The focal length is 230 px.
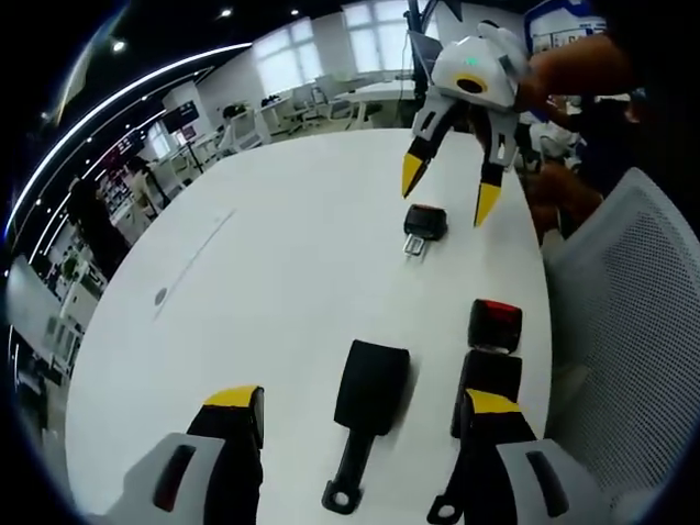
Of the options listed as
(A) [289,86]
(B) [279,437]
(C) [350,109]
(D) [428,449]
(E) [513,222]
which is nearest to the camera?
(D) [428,449]

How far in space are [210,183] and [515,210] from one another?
825 millimetres

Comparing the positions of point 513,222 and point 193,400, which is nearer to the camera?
point 193,400

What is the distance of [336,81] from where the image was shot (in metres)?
2.556

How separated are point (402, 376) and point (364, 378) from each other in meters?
0.031

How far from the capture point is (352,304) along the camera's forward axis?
245mm

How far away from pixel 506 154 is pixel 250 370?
34.2 cm

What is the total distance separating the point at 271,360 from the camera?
21.9 centimetres

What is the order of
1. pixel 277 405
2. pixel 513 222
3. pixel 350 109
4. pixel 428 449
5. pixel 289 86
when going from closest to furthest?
pixel 428 449, pixel 277 405, pixel 513 222, pixel 350 109, pixel 289 86

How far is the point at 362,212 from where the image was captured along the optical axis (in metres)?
0.346

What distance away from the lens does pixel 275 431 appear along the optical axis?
0.169 m

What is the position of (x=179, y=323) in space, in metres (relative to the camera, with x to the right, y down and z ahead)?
(-0.263, 0.087, 0.280)

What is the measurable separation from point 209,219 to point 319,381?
0.455 m

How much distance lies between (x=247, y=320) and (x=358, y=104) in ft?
6.805

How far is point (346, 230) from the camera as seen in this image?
326mm

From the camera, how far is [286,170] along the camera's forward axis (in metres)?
0.529

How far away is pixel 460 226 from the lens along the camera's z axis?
288 mm

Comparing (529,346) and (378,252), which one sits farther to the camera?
(378,252)

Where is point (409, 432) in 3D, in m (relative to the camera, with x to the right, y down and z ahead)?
(0.048, 0.139, 0.151)

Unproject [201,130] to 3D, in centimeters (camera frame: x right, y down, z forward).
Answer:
(-205.2, -186.5, 237.1)

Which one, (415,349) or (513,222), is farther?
(513,222)

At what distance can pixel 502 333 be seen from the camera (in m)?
0.163

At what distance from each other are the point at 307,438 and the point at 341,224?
274mm
